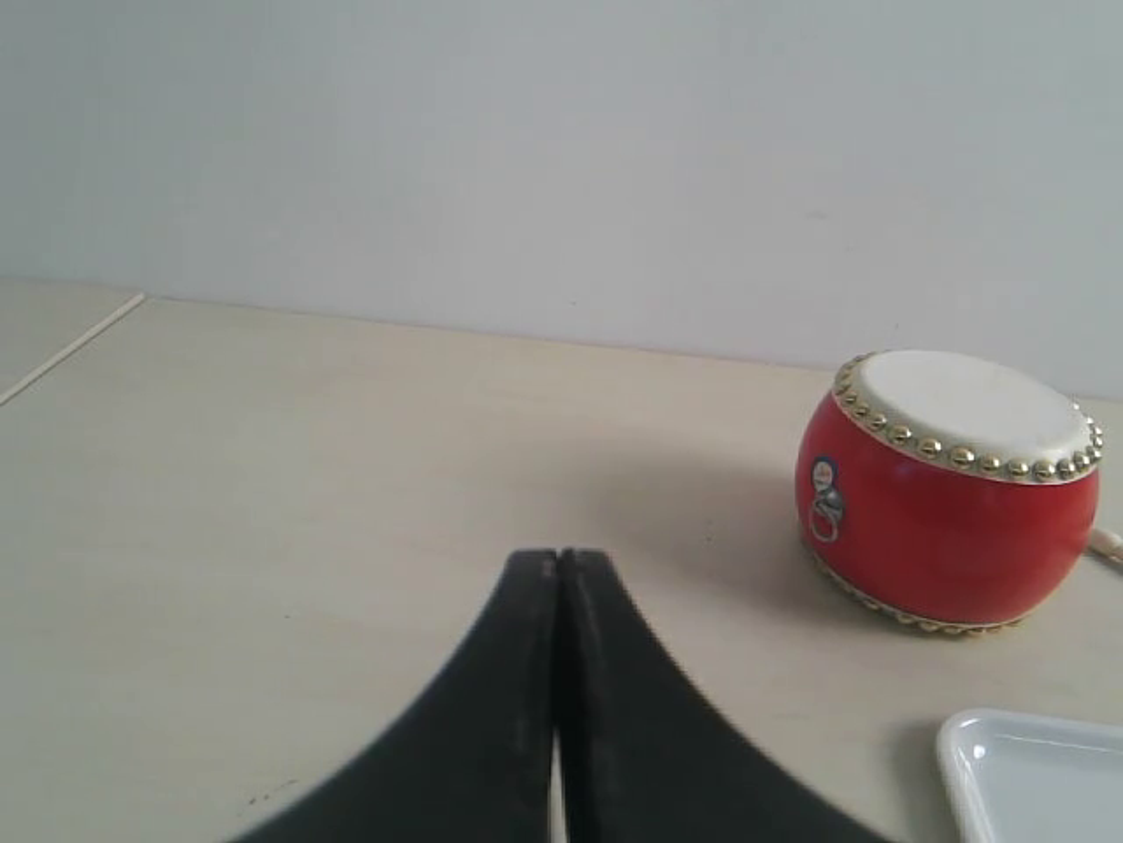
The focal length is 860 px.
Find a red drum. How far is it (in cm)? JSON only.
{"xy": [950, 482], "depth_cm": 39.0}
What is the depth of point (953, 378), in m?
0.447
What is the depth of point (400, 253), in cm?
69.5
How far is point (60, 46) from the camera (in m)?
0.637
